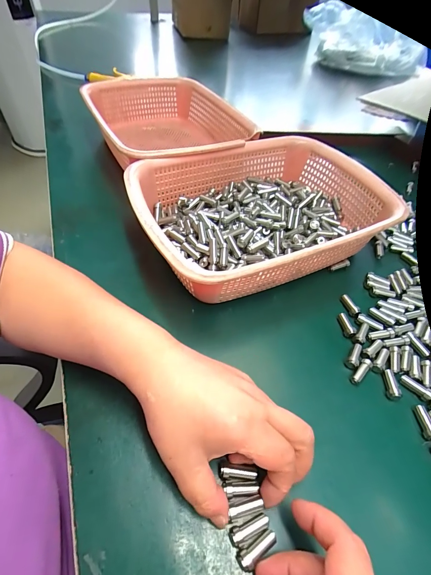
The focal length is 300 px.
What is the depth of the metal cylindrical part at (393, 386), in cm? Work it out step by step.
Endpoints: (385, 369), (396, 399)
True span ≈ 2.9 cm
Apparent span = √((396 - 385)² + (399 - 369)²) = 32 px
Depth = focal length × true span / apparent span = 300 × 2.9 / 32 = 27.2 cm
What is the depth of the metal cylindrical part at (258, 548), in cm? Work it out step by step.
Endpoints: (271, 530), (240, 567)
True span ≈ 3.2 cm
Apparent span = √((271 - 240)² + (567 - 530)²) = 48 px
Depth = focal length × true span / apparent span = 300 × 3.2 / 48 = 20.0 cm
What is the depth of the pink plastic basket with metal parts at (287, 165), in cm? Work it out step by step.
Endpoints: (148, 238), (397, 193)
True span ≈ 31.2 cm
Apparent span = √((397 - 148)² + (238 - 193)²) = 253 px
Depth = focal length × true span / apparent span = 300 × 31.2 / 253 = 37.0 cm
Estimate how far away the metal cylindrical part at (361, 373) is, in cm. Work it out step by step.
Endpoints: (369, 359), (354, 384)
True span ≈ 2.7 cm
Apparent span = √((369 - 354)² + (384 - 359)²) = 29 px
Depth = focal length × true span / apparent span = 300 × 2.7 / 29 = 27.9 cm
